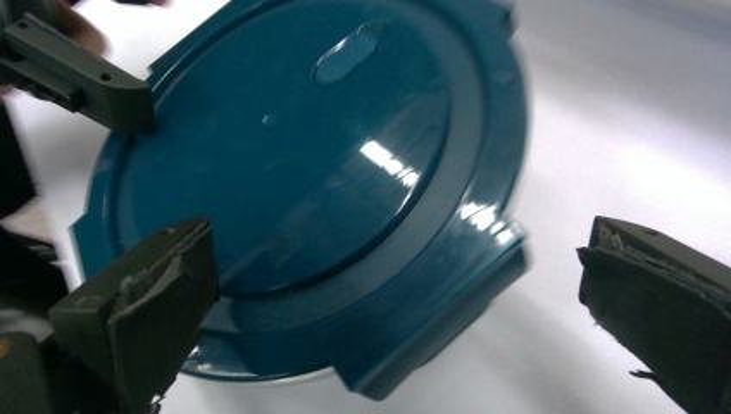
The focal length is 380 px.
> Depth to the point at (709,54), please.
155 mm.
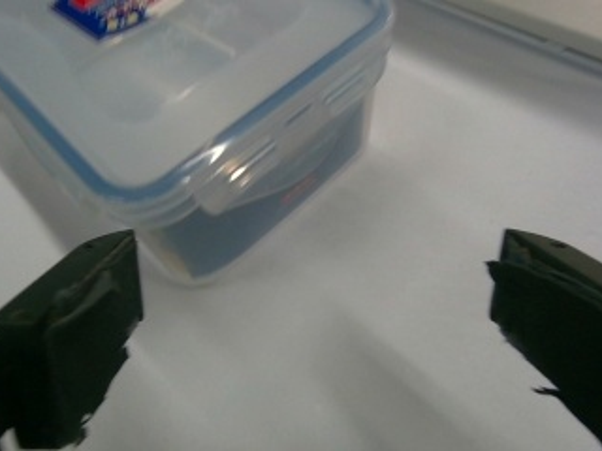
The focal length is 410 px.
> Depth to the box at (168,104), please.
132 mm.
